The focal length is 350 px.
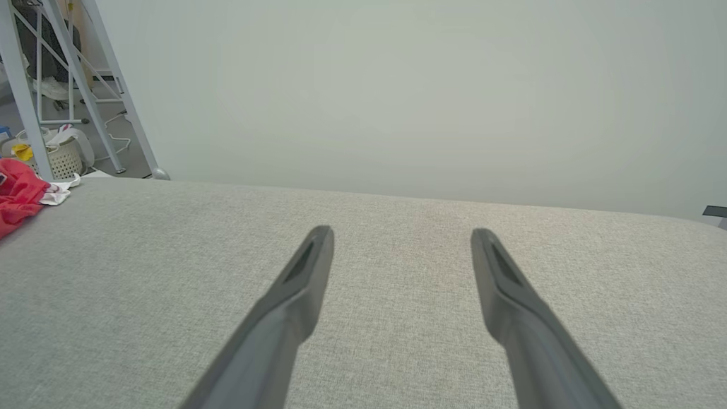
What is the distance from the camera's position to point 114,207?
44.3cm

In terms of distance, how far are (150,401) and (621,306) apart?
0.352m

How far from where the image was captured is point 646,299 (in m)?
0.272

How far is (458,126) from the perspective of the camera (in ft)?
1.831

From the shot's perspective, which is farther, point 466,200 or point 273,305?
point 466,200

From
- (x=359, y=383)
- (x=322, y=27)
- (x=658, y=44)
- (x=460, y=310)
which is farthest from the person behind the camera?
(x=322, y=27)

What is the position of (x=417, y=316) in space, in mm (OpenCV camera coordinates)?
(42, 88, 268)

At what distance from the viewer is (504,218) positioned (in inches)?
15.22

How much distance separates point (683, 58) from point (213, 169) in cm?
83.1

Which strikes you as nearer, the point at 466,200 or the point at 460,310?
the point at 460,310

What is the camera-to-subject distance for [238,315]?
28.0cm

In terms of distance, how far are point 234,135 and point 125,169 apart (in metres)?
0.927

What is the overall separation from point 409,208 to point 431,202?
3.3cm

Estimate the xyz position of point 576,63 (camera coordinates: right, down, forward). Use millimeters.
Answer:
(297, -198, 459)

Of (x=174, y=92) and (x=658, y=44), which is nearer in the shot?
(x=658, y=44)

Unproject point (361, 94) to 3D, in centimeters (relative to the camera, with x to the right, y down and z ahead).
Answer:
(-0.3, -18.3, 57.9)

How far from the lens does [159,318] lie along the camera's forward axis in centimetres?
28.2

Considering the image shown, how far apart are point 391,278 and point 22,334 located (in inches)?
11.65

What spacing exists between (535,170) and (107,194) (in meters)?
0.633

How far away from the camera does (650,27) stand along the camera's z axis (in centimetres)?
41.2

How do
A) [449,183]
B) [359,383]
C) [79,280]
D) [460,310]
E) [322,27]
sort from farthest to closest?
[449,183] > [322,27] > [79,280] > [460,310] > [359,383]

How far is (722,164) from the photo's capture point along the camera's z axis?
46.5 centimetres

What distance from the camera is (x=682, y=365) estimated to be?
0.723 ft
